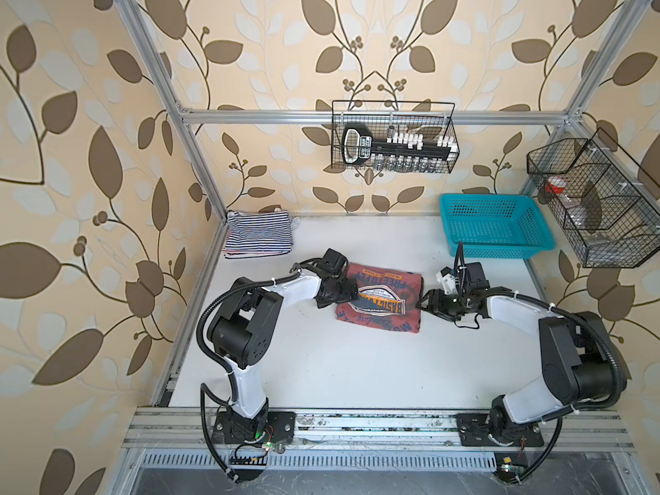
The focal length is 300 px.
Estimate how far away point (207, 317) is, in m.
0.47
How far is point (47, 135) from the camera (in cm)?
55.1
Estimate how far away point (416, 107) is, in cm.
92.0
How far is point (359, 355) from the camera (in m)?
0.91
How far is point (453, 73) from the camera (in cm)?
85.2
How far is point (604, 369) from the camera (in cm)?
46.0
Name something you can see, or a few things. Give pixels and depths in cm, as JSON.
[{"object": "aluminium base rail", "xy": [146, 427], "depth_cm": 77.0}, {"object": "teal plastic basket", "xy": [496, 227], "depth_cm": 119.3}, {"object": "black socket tool set", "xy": [394, 152], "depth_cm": 86.3}, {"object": "red capped clear bottle", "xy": [573, 210], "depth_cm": 71.6}]
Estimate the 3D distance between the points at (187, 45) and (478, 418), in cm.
122.7
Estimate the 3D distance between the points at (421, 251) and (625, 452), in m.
0.73
